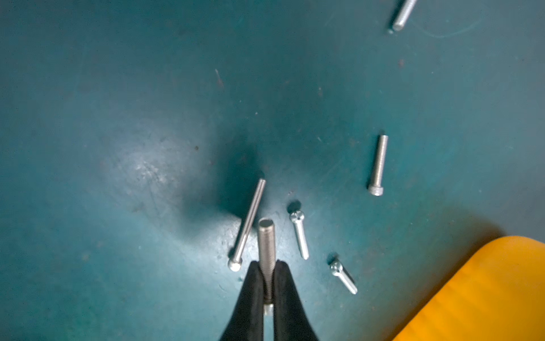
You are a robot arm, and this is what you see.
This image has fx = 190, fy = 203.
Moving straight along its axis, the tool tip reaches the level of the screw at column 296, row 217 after 1 in.
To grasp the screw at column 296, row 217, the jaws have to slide right.
